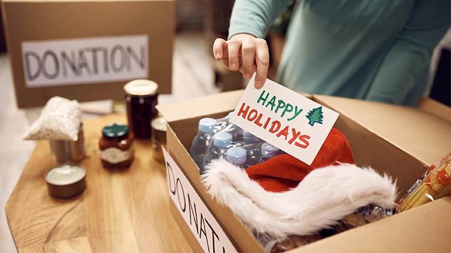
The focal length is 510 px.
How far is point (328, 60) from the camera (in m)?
1.15
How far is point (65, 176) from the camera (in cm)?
92.4
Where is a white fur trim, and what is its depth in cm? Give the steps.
Location: (301, 199)
Endpoints: (214, 197), (395, 196)
Size in pixels = sqrt((395 - 214)^2 + (197 - 196)^2) = 181 px
Real size: about 23.3 cm
Distance = focal length * real size / size in pixels = 510 * 23.3 / 181 = 65.7 cm
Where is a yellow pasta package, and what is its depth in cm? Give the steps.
Location: (428, 186)
Endpoints: (396, 212), (450, 166)
Size in pixels = sqrt((450 - 396)^2 + (212 - 166)^2) = 71 px
Real size: about 10.0 cm
Distance = focal length * real size / size in pixels = 510 * 10.0 / 71 = 71.8 cm
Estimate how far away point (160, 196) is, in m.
0.93
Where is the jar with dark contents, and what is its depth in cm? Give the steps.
Location: (141, 106)
Endpoints: (140, 138), (141, 79)
Size in pixels = sqrt((141 - 140)^2 + (138 - 79)^2) = 59 px
Real size: about 12.4 cm
Distance = focal length * real size / size in pixels = 510 * 12.4 / 59 = 107.2 cm
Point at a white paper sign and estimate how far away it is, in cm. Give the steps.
Location: (84, 60)
Endpoints: (24, 64), (147, 56)
Size in pixels = sqrt((147 - 24)^2 + (64 - 56)^2) = 123 px
Real size: about 29.7 cm
Distance = focal length * real size / size in pixels = 510 * 29.7 / 123 = 123.1 cm
